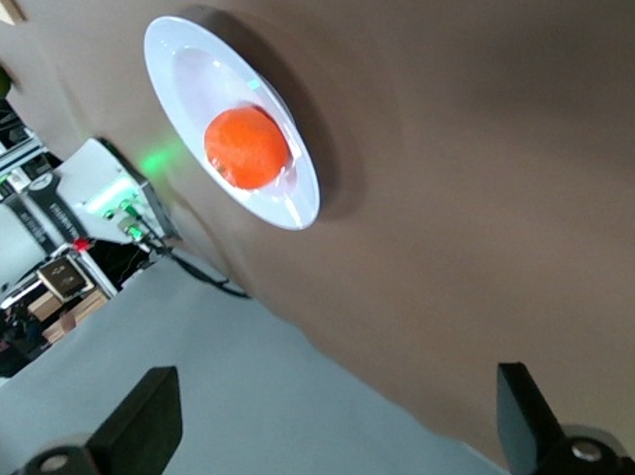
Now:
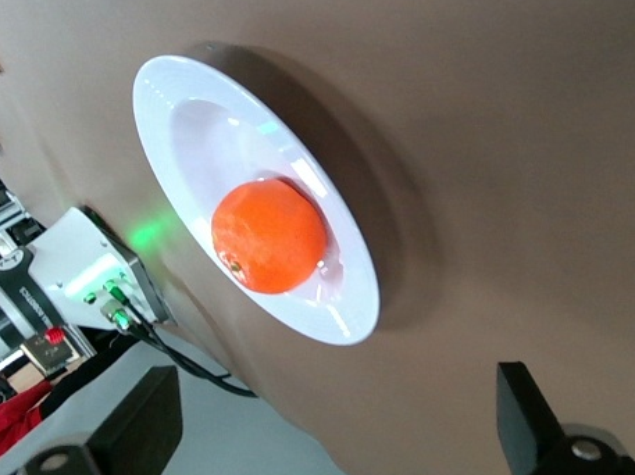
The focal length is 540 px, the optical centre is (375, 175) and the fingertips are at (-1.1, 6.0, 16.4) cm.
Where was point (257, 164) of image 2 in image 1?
[236, 95]
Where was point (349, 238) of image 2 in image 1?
[298, 149]
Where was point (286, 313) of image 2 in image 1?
[258, 206]
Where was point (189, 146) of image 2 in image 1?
[187, 83]
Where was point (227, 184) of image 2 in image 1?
[215, 110]
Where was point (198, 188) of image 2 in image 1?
[194, 113]
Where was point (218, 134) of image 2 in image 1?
[208, 73]
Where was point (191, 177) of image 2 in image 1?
[189, 105]
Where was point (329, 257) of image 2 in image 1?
[287, 164]
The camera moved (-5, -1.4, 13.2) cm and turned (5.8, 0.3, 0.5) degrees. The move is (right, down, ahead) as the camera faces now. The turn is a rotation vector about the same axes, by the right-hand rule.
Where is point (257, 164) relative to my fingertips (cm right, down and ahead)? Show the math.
Match in image 1: (236, 95)
Lens distortion: small, but the parallax is too slight for a reliable depth
Depth ≈ 35.0 cm
Right of the camera = (x - centre x) · depth / focal length = (257 - 375) · 35.0 / 540 = -7.6 cm
Down from the camera = (y - centre y) · depth / focal length = (164 - 175) · 35.0 / 540 = -0.7 cm
Offset = (right, down, depth) - fingertips = (-7.6, -0.7, 35.0) - (-1.1, 6.0, 16.4) = (-6.5, -6.7, 18.6) cm
Between the fingers? no
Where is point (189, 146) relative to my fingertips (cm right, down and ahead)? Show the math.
Match in image 1: (187, 83)
Lens distortion: small
Corrected for the turn = (187, 83) rotated by (-5.8, -0.3, -0.5) degrees = (186, 140)
Parallax in y = 140 - 146 = -6 px, too small to triangulate
Depth ≈ 37.2 cm
Right of the camera = (x - centre x) · depth / focal length = (189 - 375) · 37.2 / 540 = -12.8 cm
Down from the camera = (y - centre y) · depth / focal length = (146 - 175) · 37.2 / 540 = -2.0 cm
Offset = (right, down, depth) - fingertips = (-12.8, -2.0, 37.2) - (-1.1, 6.0, 16.4) = (-11.7, -8.0, 20.8) cm
Between the fingers? no
